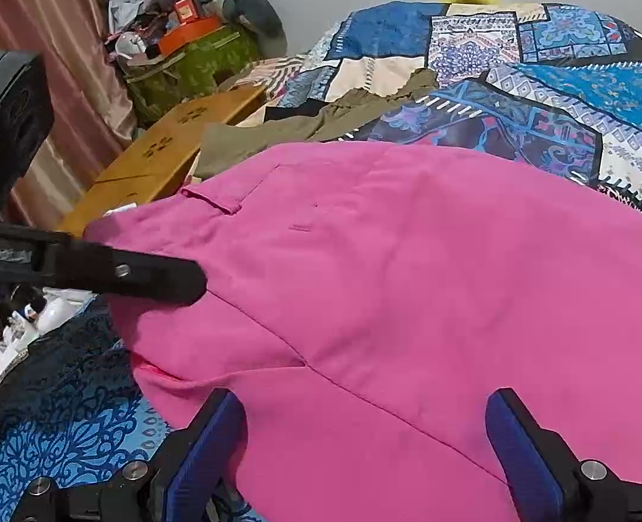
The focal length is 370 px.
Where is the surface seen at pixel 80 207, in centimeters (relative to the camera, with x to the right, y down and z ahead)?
(-55.9, -13.7, 71.9)

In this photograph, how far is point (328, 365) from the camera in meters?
0.12

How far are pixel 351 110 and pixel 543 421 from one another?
45.7cm

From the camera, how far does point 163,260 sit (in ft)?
0.49

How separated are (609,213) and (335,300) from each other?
162mm

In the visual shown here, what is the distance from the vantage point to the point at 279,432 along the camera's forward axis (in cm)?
10.3

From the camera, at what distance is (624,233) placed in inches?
5.76

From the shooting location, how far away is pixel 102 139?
4.908ft

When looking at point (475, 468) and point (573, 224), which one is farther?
point (573, 224)

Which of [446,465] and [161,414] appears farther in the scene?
[161,414]

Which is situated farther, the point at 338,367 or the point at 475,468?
the point at 338,367

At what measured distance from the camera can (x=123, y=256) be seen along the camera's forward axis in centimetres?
13.7

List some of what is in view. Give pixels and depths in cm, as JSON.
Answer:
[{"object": "patchwork quilt", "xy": [639, 103], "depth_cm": 29.7}, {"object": "folded pink pants", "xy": [418, 312], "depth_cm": 13.1}]

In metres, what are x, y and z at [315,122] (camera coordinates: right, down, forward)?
(-0.012, -0.195, 0.496)

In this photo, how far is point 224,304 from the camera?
149 millimetres

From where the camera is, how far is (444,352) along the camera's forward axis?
4.60 inches

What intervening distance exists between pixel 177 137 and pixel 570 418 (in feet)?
2.80

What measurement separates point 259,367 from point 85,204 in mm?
810
